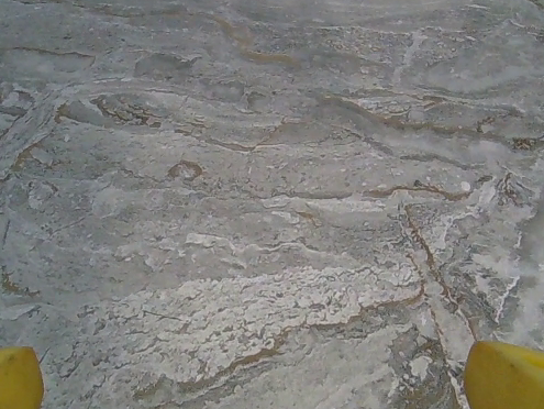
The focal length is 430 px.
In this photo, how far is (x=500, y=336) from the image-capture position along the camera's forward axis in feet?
0.507

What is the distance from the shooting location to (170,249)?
0.167 metres

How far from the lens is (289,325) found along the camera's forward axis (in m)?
0.152

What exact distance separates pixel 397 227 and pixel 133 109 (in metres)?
0.138

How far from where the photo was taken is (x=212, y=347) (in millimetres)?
146

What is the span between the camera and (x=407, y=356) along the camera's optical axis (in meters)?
0.148

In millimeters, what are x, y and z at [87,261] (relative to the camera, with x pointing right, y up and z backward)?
(-71, -22, -162)

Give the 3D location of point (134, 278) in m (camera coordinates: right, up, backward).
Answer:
(-0.052, -0.028, -0.159)

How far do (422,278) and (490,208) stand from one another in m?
0.049

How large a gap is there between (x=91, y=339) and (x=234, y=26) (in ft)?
0.635

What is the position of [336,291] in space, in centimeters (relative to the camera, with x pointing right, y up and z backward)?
(2.4, -3.2, -16.1)

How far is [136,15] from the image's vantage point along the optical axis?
258mm

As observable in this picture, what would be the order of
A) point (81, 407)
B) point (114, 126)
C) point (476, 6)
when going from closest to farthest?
point (81, 407) → point (114, 126) → point (476, 6)

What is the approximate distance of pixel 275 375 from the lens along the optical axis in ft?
0.466

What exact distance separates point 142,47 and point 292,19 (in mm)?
93

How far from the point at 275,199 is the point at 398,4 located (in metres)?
0.176

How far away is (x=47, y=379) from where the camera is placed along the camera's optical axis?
137mm

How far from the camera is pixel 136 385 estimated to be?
0.451 ft

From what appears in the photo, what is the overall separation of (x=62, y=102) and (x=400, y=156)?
169mm

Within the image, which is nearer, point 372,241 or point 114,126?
point 372,241

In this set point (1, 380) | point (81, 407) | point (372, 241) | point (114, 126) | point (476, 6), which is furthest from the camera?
point (476, 6)

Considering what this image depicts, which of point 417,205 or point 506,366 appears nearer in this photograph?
point 506,366
